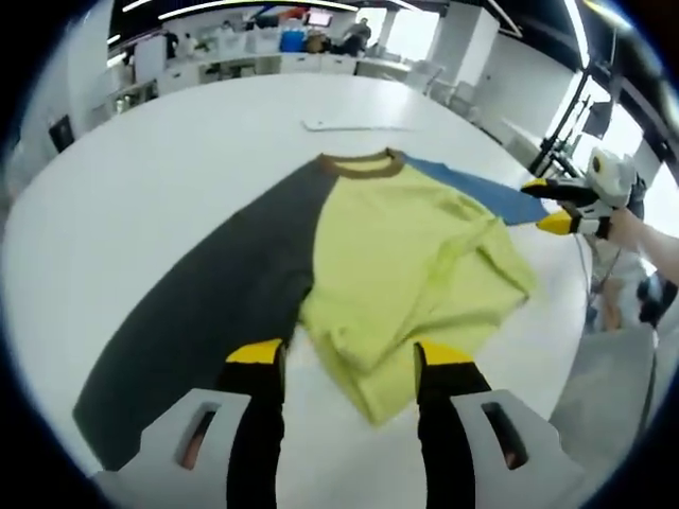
How far does pixel <329, 193> lie from the point of view of this shot (cm)? Roughly is fine. Digits only.

26

Identify whichever of pixel <453, 71> and pixel <258, 364> lies farther from the camera.

pixel <453, 71>

Which of pixel <512, 156> and pixel <313, 273> is at the greater distance from the camera?

pixel <512, 156>

i need the depth for pixel <209, 230>
(in cm) Roughly is fine. Digits only.

20

